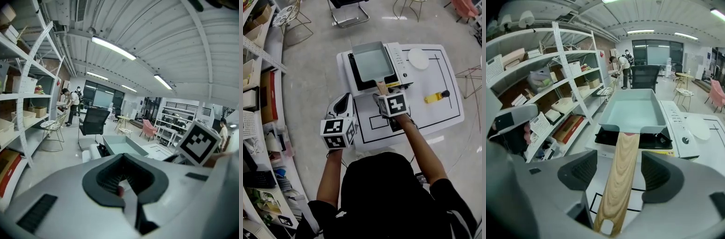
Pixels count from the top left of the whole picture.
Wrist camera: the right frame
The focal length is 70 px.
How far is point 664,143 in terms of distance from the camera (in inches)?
5.29

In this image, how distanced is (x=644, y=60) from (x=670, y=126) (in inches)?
216.74

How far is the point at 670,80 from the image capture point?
250.5 cm

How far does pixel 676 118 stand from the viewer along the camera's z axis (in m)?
0.166

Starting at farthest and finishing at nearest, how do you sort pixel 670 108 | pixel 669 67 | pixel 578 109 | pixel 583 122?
1. pixel 669 67
2. pixel 578 109
3. pixel 583 122
4. pixel 670 108

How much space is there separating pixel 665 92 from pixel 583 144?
2.902 meters

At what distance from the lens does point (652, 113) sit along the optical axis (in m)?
0.193

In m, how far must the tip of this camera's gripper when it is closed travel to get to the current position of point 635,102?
0.221

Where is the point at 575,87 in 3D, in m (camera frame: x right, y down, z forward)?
(-0.518, -0.527, 1.108)

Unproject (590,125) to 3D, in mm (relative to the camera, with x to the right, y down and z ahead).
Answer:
(-335, 121, 1611)

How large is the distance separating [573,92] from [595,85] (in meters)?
0.644

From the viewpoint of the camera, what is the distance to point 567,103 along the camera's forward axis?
982 millimetres

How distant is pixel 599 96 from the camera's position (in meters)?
2.214

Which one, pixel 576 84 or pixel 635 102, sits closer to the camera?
pixel 635 102

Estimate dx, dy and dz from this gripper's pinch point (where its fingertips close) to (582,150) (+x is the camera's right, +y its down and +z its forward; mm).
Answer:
(-434, 499, 1100)

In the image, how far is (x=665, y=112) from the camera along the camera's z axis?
0.662ft

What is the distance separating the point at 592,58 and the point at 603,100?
46.92 inches

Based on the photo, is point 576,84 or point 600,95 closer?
point 600,95

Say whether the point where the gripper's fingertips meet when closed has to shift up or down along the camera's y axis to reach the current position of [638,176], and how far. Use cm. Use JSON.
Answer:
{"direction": "down", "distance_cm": 11.9}

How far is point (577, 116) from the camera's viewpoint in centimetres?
148.4

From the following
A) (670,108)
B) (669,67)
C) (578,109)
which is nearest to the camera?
(670,108)

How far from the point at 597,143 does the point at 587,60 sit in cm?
224.3

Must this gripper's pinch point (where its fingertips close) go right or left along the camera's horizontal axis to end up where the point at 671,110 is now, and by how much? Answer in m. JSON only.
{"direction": "right", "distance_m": 0.236}

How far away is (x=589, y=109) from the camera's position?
1.772m

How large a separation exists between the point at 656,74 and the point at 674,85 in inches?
99.00

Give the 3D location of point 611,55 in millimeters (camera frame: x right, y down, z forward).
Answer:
(189, -3640, 3198)

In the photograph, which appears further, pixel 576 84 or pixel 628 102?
pixel 576 84
